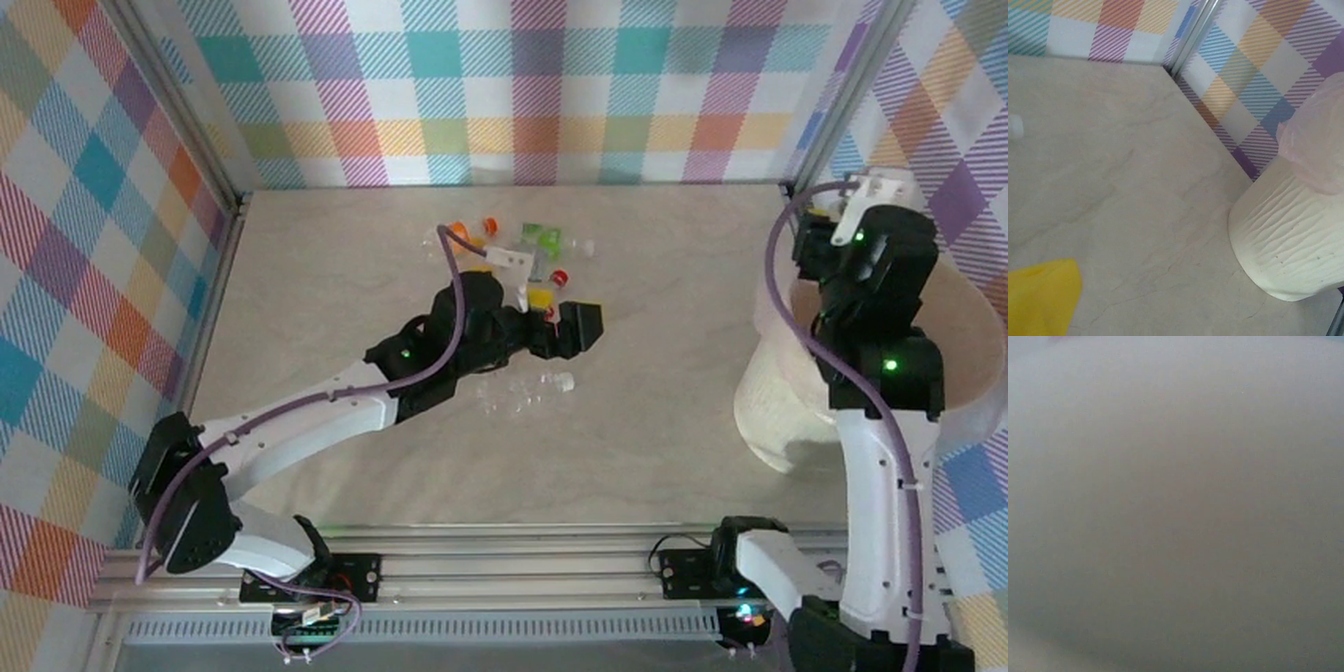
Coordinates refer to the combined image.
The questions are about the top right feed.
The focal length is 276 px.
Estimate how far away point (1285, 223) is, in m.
0.388
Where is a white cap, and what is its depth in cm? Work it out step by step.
Location: (1010, 125)
Edge pixels: (1009, 114), (1009, 138)
Span in the image = 138 - 114 = 24 px
Real span ≈ 3.2 cm
Depth = focal length * real span / span in the image = 276 * 3.2 / 24 = 36.8 cm
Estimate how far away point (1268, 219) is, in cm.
41.4
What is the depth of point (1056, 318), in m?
0.079
